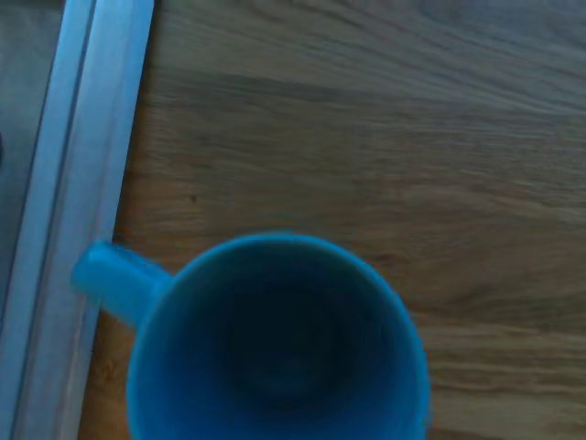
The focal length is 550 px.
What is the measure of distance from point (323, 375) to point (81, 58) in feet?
0.65

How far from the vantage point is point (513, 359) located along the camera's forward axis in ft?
0.88

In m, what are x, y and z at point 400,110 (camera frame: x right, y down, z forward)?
(0.051, -0.058, 0.284)

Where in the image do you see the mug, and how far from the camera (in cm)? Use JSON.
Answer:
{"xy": [276, 344], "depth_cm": 26.2}

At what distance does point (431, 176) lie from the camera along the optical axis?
280mm

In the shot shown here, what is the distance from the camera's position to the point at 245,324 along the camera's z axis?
0.26 metres

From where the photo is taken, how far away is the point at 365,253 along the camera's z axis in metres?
0.28

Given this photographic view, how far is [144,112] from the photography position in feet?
0.93

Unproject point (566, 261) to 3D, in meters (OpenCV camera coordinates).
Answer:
(0.131, 0.019, 0.274)

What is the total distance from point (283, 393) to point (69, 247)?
0.12 meters

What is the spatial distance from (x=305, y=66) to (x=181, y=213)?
99mm

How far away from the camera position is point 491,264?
27.4 cm

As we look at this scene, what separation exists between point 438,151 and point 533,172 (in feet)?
0.16

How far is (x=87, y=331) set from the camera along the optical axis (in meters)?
0.26

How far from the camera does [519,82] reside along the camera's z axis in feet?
0.94
